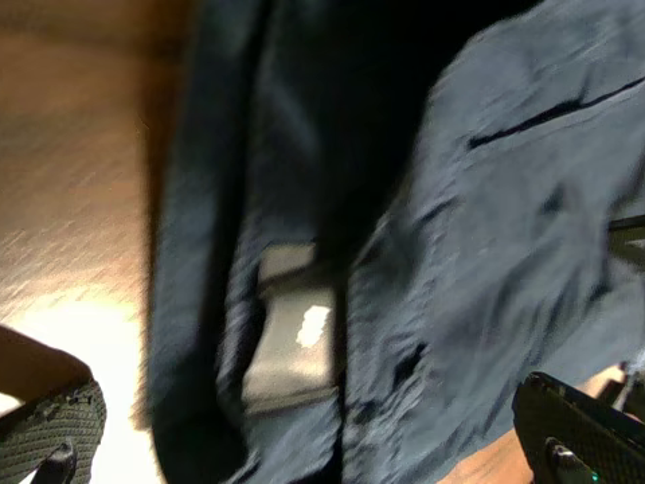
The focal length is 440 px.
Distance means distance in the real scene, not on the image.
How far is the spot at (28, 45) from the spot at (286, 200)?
roughly 6 centimeters
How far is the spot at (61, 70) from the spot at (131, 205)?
roughly 3 centimeters
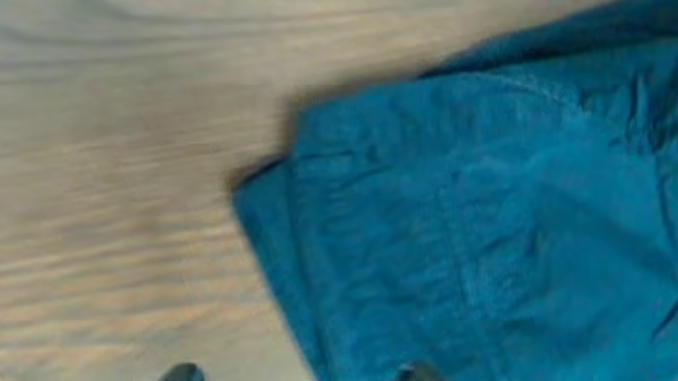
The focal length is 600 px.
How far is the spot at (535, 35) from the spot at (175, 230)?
roughly 32 centimeters
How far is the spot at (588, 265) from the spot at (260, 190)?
roughly 23 centimeters
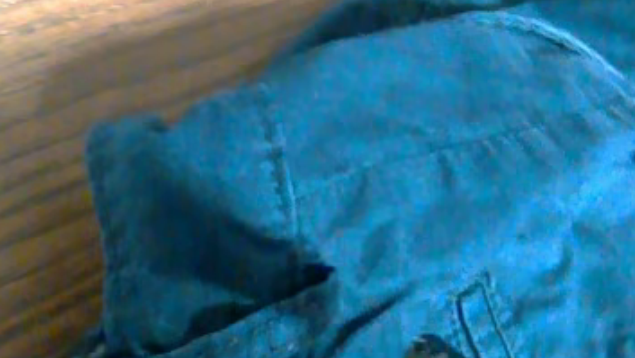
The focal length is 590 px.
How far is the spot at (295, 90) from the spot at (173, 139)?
roughly 3 centimeters
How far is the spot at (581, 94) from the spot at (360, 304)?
roughly 9 centimeters
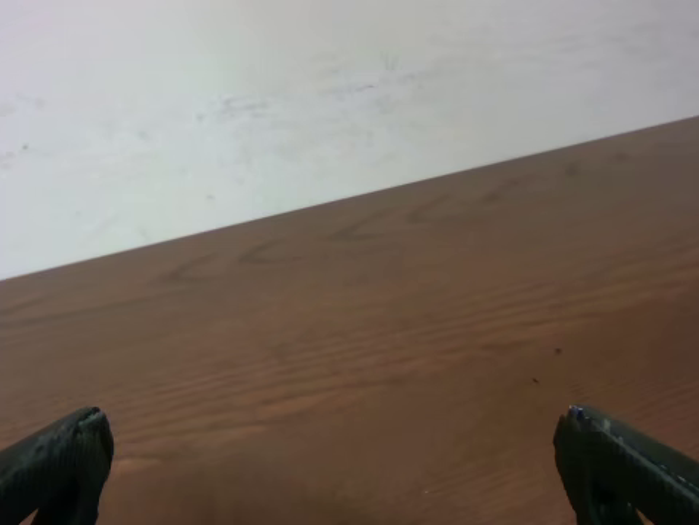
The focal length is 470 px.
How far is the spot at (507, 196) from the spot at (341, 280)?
roughly 26 centimeters
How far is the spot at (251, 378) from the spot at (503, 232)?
roughly 31 centimeters
